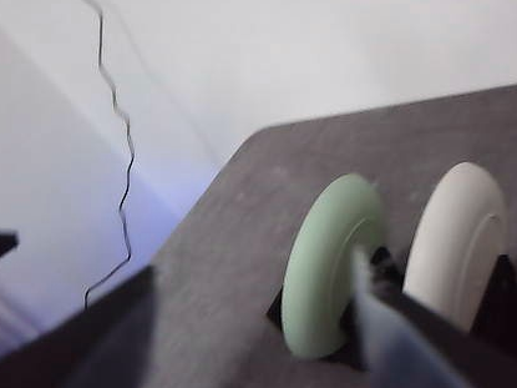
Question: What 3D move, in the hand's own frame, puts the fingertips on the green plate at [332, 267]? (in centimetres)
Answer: The gripper should go 6.7 cm to the right, 19.9 cm down and 33.8 cm forward.

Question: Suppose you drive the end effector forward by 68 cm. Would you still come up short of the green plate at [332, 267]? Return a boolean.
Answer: false

